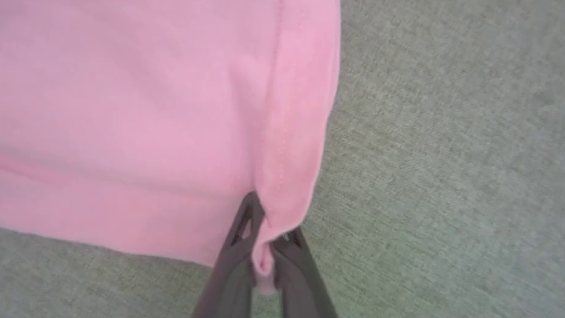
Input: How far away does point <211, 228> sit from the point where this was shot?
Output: ~0.099 meters
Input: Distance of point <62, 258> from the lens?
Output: ~0.097 meters
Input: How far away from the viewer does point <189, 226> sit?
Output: ~0.098 meters
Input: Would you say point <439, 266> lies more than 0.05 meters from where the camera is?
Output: yes
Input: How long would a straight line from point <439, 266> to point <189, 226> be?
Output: ~0.087 meters
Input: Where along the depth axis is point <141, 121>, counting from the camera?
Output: ~0.096 meters
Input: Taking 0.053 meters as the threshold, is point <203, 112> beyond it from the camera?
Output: yes
